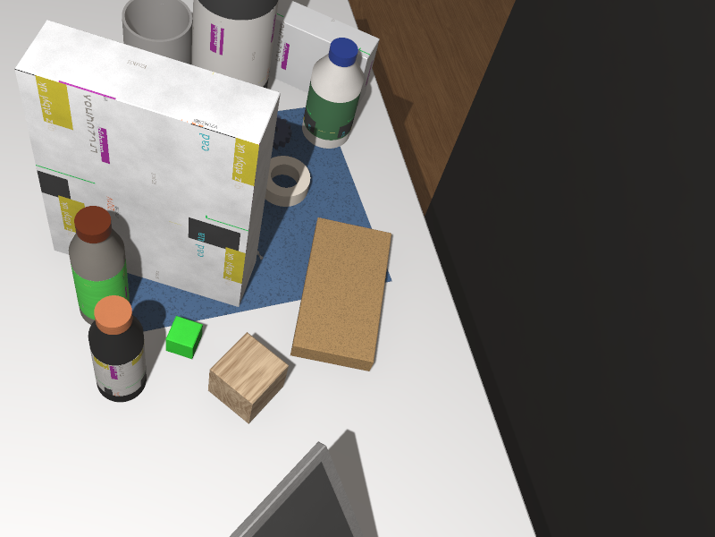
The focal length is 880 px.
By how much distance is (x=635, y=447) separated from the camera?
1.23 m

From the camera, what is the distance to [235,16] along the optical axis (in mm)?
888

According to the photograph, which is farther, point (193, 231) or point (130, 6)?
point (130, 6)

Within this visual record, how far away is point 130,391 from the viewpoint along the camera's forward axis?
814 mm

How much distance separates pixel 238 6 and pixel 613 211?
60.2 cm

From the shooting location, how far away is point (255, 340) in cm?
82.7

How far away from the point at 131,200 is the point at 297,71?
0.34 m

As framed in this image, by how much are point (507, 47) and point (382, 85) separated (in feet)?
2.36

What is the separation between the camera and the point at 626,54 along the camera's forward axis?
3.710 ft

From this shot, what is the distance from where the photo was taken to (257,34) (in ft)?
3.02

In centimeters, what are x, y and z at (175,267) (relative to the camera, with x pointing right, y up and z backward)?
(-17.8, 0.1, -86.4)

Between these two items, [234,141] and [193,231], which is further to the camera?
[193,231]

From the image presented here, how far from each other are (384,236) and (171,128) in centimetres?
32.1

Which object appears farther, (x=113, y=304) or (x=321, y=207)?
(x=321, y=207)

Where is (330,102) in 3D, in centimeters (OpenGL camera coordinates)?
(-3.0, 18.0, -96.1)

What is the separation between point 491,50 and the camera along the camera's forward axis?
2.26 m

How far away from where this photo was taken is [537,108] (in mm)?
1370
